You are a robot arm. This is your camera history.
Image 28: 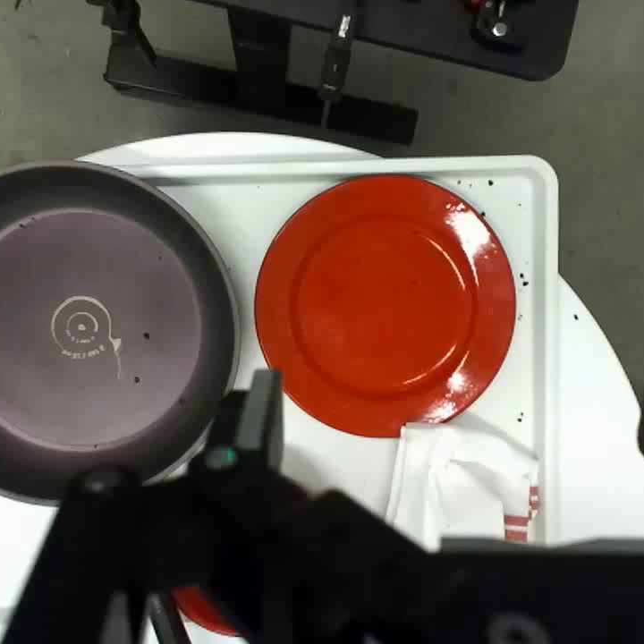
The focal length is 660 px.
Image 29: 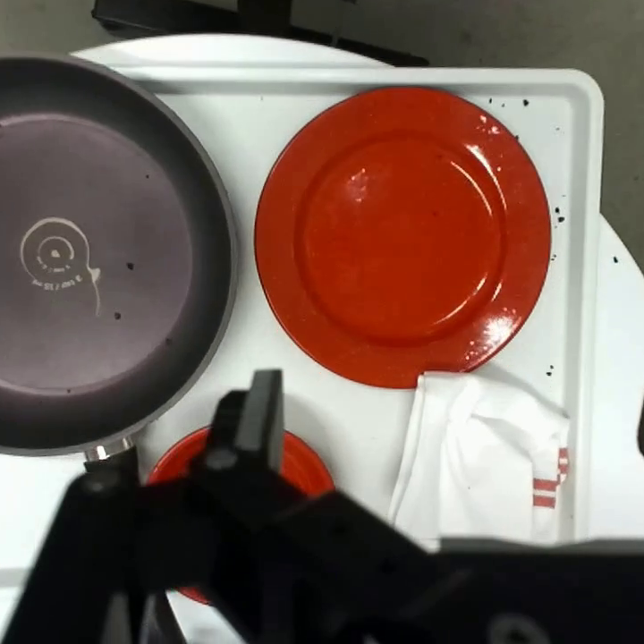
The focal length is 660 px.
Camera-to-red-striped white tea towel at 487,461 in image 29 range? Looks like 22 in.
